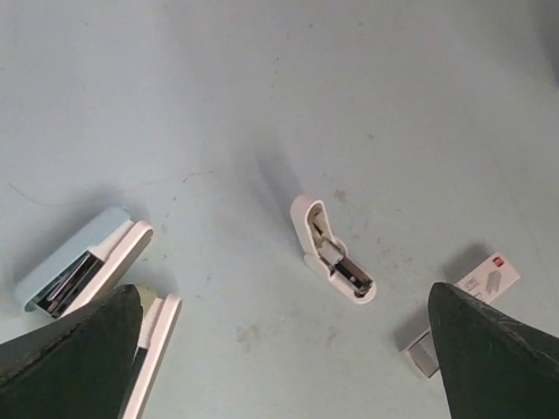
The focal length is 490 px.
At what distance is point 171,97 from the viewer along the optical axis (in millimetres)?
449

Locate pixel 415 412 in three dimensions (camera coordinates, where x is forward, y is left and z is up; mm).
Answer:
(379, -109, -163)

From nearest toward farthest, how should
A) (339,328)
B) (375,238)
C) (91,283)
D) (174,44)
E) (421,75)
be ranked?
(91,283) < (339,328) < (375,238) < (174,44) < (421,75)

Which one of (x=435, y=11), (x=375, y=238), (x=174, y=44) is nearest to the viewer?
(x=375, y=238)

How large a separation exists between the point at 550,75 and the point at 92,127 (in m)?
0.476

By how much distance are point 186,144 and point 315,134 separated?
0.389ft

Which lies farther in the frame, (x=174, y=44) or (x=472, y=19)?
(x=472, y=19)

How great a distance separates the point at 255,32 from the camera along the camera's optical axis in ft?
1.608

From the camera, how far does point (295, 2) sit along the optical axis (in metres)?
0.512

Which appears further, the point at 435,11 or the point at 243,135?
the point at 435,11

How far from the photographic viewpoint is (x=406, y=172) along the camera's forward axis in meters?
0.458

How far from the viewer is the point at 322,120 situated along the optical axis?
0.465m

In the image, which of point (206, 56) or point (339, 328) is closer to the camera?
point (339, 328)

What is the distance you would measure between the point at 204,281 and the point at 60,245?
11.6 centimetres

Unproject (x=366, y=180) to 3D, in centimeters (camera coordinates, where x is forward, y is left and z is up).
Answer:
(44.8, -8.0, 2.6)

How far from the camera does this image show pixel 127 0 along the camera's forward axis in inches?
18.92

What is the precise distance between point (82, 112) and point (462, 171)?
35.2cm

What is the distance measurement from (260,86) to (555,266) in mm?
325

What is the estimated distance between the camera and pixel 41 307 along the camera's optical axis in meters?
0.349

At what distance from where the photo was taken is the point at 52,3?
18.34 inches

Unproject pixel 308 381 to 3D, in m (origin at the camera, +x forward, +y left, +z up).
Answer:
(0.376, -0.023, -0.135)

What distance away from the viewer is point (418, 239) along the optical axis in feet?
1.427

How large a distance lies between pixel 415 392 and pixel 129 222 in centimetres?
26.4
